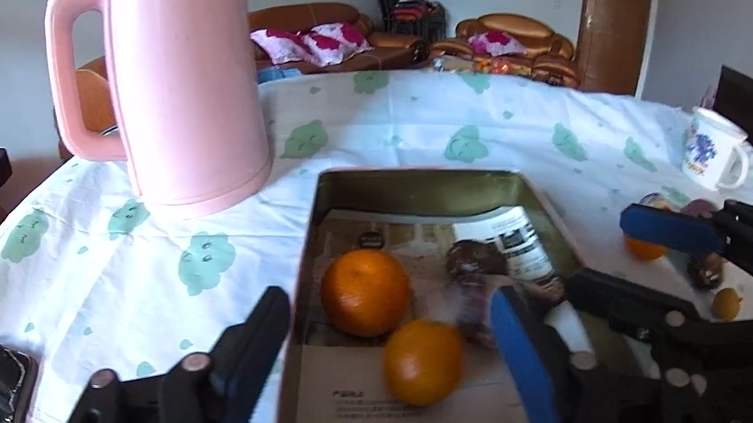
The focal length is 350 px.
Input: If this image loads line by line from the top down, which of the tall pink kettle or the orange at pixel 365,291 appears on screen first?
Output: the tall pink kettle
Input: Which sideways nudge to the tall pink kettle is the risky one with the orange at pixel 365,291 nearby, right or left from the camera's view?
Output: right
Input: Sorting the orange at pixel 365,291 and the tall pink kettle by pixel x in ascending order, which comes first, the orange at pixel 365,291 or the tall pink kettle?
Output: the tall pink kettle
